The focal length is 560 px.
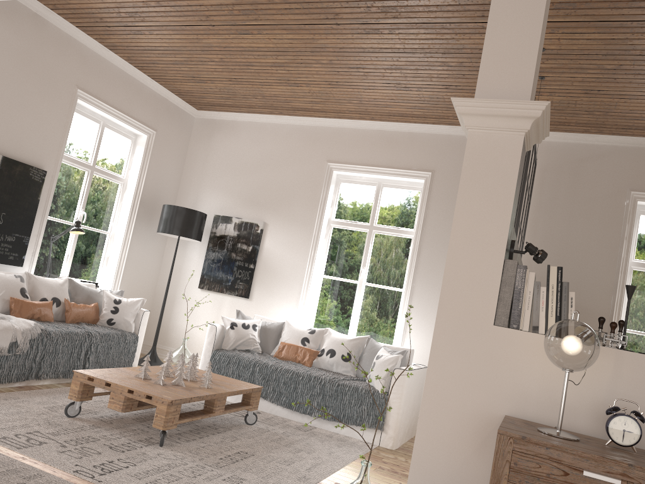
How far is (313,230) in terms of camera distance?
20.5 ft

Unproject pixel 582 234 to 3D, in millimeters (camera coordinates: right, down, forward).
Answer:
(2448, -68, 5263)

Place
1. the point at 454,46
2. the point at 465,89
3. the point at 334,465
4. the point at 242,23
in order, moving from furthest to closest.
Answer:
the point at 465,89 → the point at 242,23 → the point at 454,46 → the point at 334,465

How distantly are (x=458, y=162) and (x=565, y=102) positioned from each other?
1298 mm

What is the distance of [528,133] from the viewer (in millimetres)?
2342

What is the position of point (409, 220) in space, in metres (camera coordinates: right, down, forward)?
(0.95, -0.23, 6.11)

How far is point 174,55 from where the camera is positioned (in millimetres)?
5426

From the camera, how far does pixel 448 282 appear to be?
2.33m

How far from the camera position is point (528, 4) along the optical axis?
241 cm

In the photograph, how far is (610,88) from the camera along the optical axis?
4344 millimetres

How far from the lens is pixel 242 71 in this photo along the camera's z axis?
548 cm

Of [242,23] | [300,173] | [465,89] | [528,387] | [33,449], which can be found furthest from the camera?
[300,173]

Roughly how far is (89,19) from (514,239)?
4.27 meters

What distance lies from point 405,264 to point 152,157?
317cm

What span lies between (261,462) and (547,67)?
11.4 feet

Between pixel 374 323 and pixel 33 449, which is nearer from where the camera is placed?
pixel 33 449

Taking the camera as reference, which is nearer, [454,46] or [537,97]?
[454,46]

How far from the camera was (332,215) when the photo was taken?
21.1 ft

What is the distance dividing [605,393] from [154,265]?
5691 millimetres

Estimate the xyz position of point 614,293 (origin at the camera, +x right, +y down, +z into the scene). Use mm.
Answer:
(2653, 472, 5075)

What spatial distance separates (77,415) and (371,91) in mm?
3704

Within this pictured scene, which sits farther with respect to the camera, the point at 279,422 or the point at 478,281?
the point at 279,422

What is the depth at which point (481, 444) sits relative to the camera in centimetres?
218
